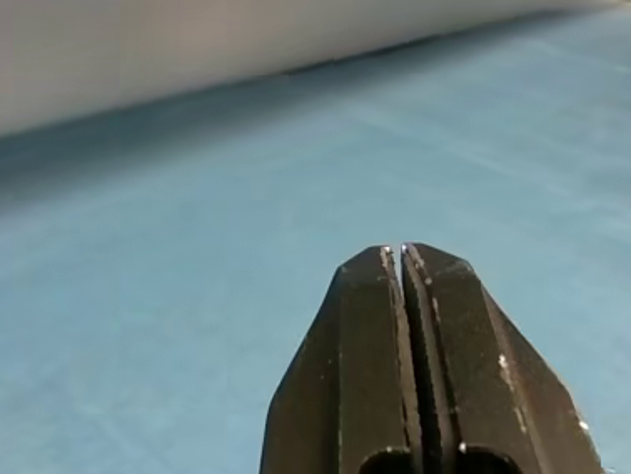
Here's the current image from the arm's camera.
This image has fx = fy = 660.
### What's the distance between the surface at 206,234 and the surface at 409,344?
about 28.5 centimeters

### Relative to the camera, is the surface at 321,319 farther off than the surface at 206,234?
no

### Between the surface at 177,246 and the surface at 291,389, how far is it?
about 27.7 centimeters

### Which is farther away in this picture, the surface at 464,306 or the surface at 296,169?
the surface at 296,169

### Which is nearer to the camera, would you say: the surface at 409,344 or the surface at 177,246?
the surface at 409,344

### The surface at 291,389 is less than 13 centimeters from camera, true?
yes

